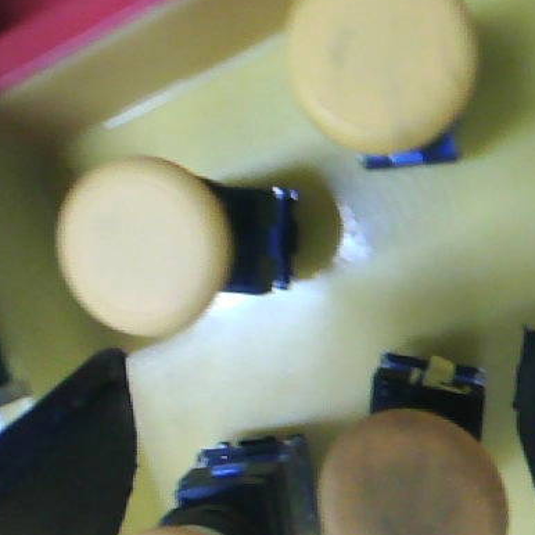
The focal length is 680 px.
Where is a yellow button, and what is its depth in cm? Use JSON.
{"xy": [381, 35], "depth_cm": 13.3}
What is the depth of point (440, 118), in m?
0.14
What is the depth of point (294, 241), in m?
0.21
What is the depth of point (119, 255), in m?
0.15
